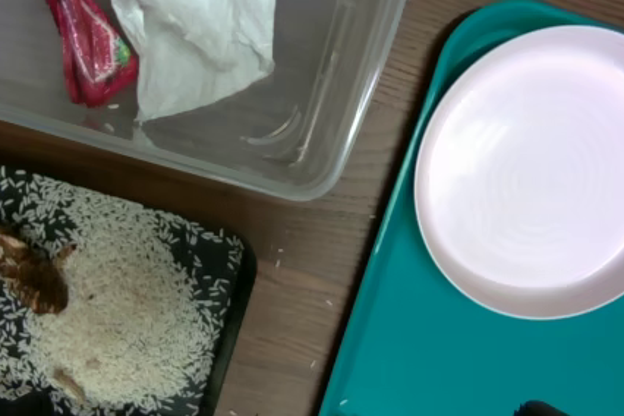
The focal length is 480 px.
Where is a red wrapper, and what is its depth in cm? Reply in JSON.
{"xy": [101, 63], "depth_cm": 27.7}
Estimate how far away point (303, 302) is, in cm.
33.9
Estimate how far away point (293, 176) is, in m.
0.316
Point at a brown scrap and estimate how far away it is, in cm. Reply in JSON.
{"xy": [30, 273], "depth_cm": 30.5}
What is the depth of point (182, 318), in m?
0.334
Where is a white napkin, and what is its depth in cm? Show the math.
Location: (195, 27)
Edges: (138, 53), (271, 53)
Apparent span = 271 - 138 = 133 px
True span ≈ 7.7 cm
Distance from the camera = focal length * true span / apparent span = 480 * 7.7 / 133 = 27.8 cm
